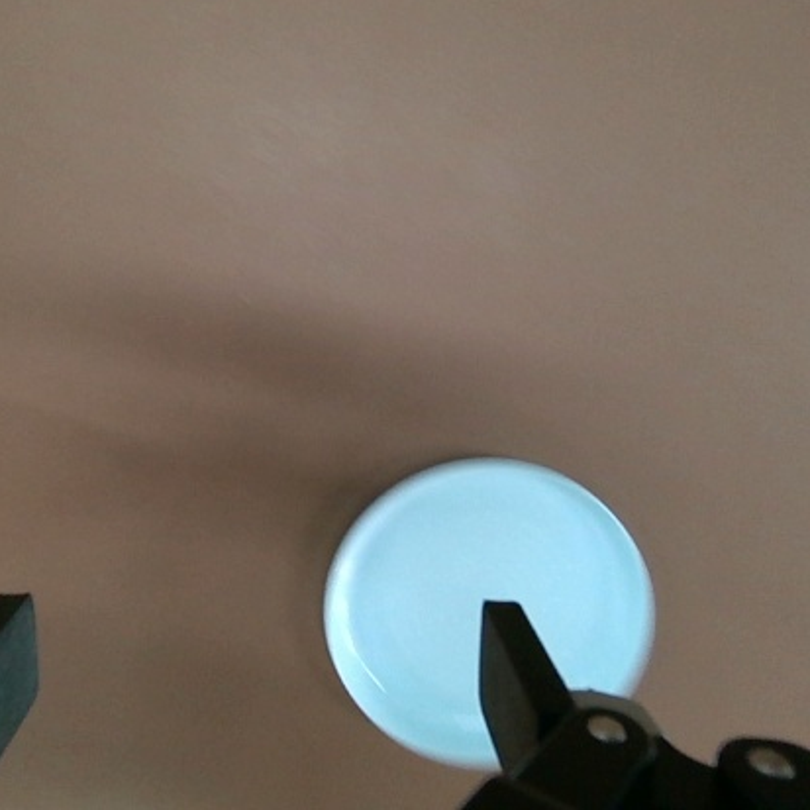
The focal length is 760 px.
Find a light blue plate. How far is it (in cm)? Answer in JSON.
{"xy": [469, 534], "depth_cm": 44.2}
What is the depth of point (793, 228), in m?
0.420
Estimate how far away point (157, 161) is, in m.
0.423
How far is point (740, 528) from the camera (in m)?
0.442
